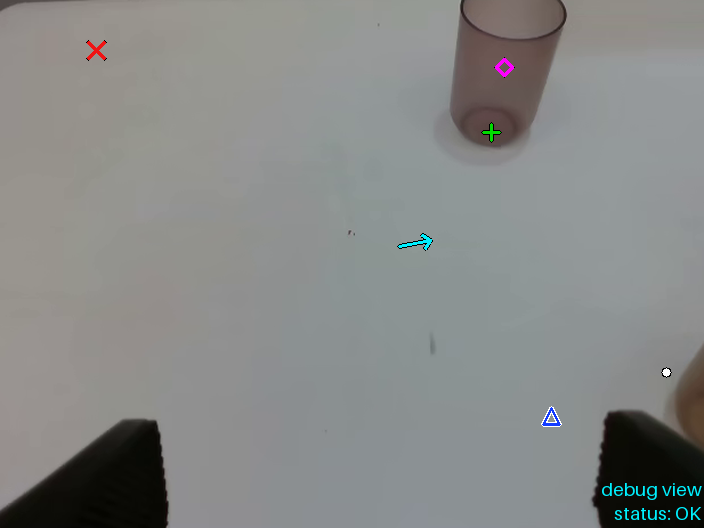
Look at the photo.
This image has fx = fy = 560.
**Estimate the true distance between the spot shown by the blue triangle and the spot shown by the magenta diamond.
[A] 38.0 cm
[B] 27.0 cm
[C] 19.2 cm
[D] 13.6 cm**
[B]

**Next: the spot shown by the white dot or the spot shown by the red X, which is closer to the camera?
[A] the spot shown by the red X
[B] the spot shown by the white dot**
[B]

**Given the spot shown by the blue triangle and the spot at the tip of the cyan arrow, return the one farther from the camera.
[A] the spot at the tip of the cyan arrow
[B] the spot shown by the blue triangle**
[A]

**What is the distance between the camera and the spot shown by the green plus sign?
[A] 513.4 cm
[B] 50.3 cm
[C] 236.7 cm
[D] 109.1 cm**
[B]

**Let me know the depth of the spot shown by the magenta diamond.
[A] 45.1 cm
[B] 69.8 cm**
[A]

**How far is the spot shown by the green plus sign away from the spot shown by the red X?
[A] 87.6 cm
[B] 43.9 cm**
[B]

